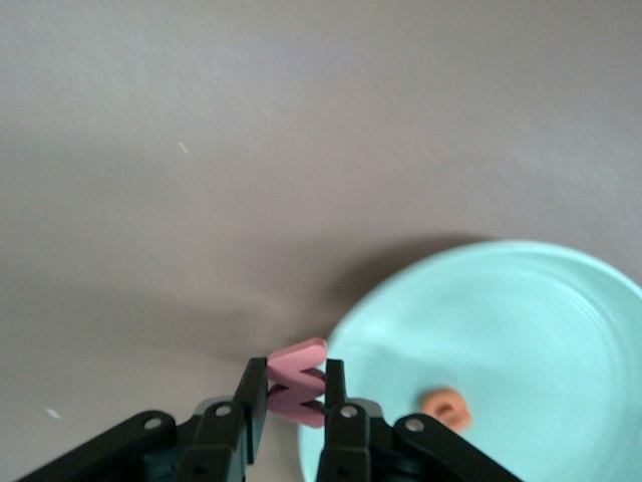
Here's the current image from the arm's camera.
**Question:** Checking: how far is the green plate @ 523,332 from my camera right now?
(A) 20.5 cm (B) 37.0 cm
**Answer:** A

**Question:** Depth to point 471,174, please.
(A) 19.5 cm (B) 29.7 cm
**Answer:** A

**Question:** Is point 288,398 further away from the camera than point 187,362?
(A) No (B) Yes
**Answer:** A

